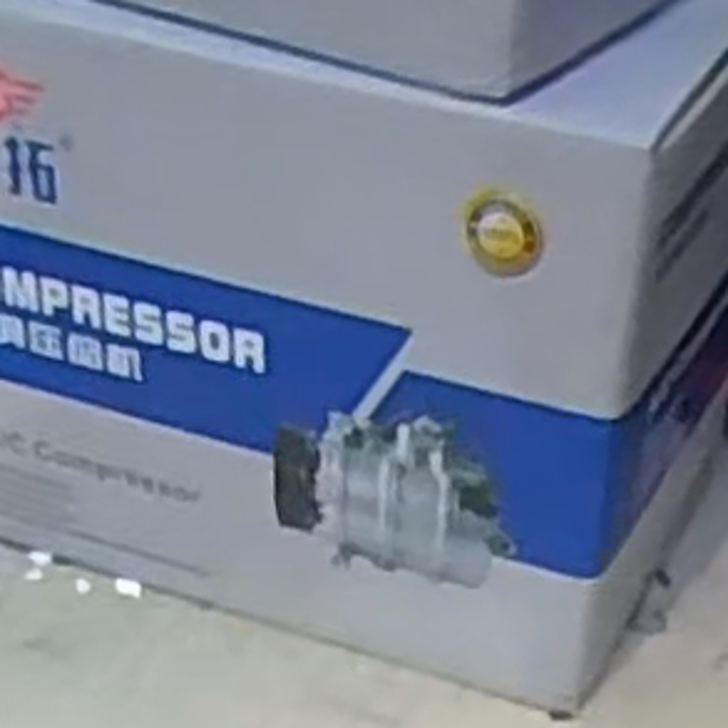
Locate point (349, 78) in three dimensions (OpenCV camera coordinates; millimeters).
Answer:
(-4, -86, 518)

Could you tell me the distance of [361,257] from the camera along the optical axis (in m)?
0.54

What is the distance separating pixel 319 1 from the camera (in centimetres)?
51.5

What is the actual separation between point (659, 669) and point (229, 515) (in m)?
0.17

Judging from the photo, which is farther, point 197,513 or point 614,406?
point 197,513

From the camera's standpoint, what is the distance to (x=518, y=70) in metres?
0.50

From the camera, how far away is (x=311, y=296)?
554mm

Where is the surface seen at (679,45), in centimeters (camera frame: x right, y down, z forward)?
(10.7, -10.8, 57.5)

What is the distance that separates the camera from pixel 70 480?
64.0 centimetres

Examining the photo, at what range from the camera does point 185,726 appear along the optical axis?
1.903 feet

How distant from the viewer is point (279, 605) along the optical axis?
62.3 cm

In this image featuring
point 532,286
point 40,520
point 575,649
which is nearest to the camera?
point 532,286

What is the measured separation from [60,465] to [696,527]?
260 millimetres

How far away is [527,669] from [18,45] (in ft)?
0.89

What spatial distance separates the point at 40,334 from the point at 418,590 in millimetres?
163

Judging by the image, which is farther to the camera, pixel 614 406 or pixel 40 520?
pixel 40 520

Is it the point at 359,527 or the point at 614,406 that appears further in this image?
the point at 359,527

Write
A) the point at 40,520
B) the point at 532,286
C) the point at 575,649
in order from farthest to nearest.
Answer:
1. the point at 40,520
2. the point at 575,649
3. the point at 532,286

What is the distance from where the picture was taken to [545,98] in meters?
0.50

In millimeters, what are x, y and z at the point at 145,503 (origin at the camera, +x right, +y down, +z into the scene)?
(-81, 52, 629)

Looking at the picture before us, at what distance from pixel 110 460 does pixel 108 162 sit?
119mm

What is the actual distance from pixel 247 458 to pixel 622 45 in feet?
0.63

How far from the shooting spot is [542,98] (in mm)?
501
